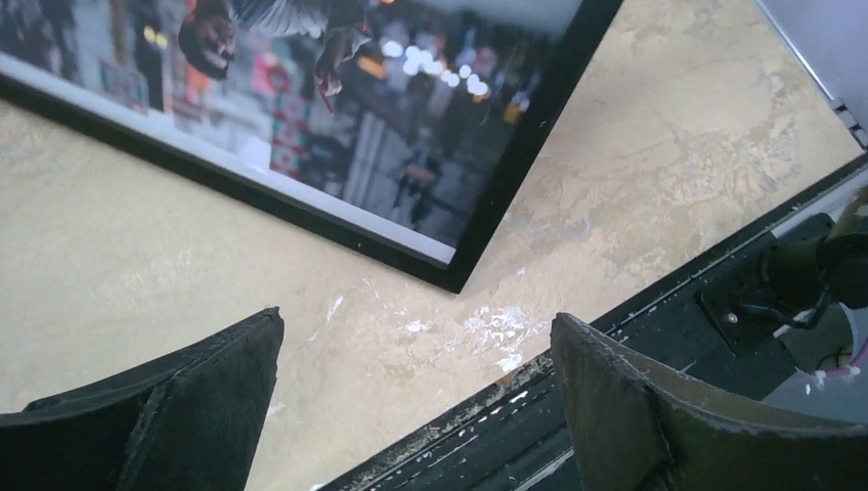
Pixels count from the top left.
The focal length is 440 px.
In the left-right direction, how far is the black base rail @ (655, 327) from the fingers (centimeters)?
right: 21.0

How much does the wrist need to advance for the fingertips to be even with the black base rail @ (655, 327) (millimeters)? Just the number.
138

